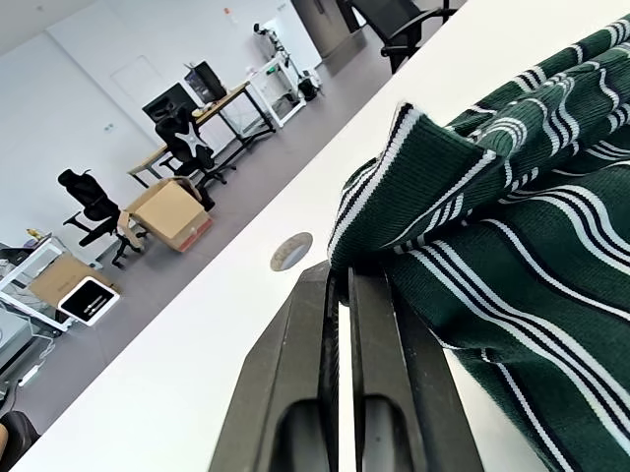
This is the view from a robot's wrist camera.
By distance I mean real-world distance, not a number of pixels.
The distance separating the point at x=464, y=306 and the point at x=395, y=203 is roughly 4.1 cm.
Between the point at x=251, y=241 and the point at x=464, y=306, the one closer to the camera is the point at x=464, y=306.
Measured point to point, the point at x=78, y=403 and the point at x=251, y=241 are 27.1 cm apart.
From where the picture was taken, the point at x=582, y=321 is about 8.2 cm away.
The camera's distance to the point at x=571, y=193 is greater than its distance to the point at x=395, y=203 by 2.6 cm.
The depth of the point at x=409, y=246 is 8.0 cm.
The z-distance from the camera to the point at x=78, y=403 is 34.2 cm.
